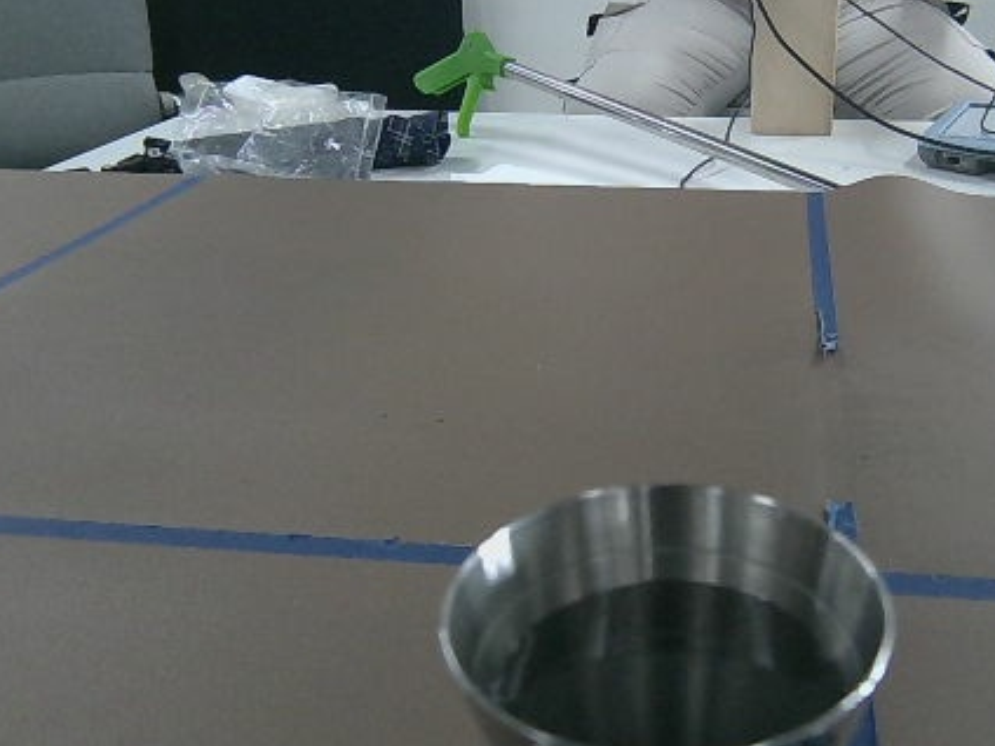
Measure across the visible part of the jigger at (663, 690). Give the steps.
Physical size ≈ 4.4 cm
Edge pixels: (465, 690), (874, 690)
Apparent size = 874 - 465 = 409 px
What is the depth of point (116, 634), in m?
0.293
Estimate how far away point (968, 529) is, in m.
0.335
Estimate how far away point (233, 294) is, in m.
0.523
